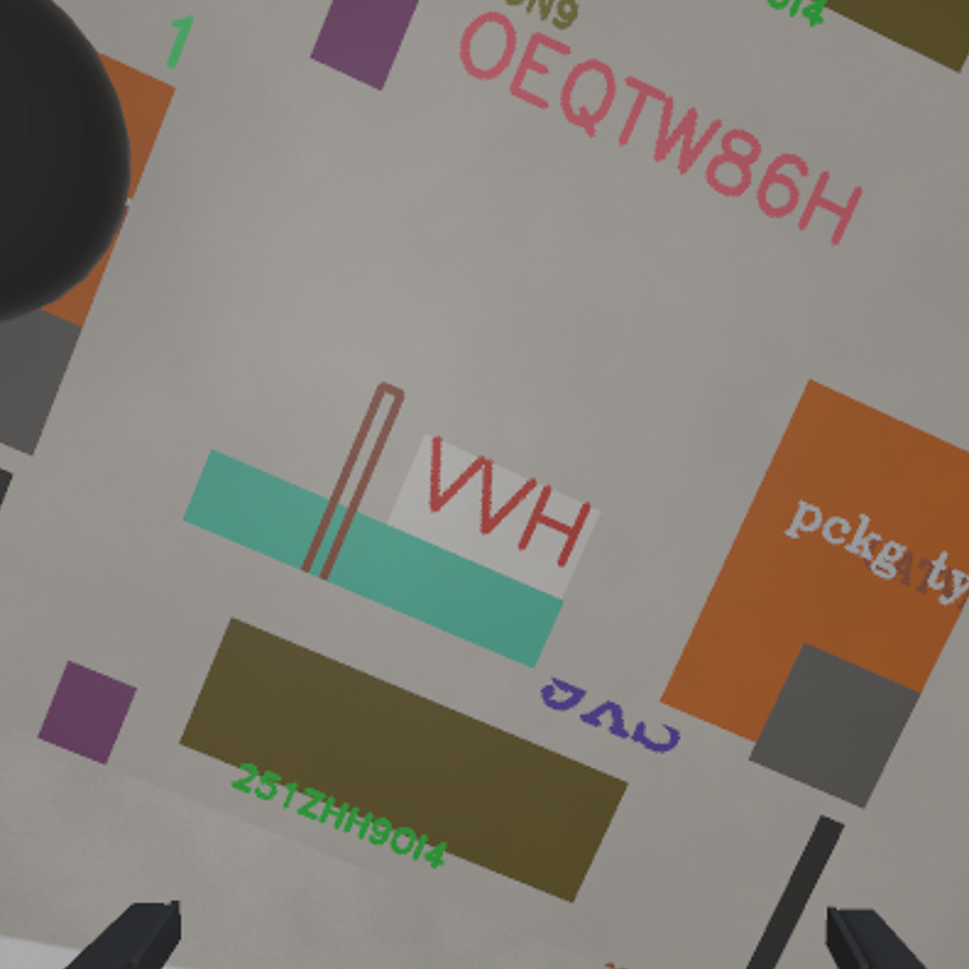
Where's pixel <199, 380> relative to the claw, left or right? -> Left.
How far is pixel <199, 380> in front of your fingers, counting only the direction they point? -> 11.5cm.
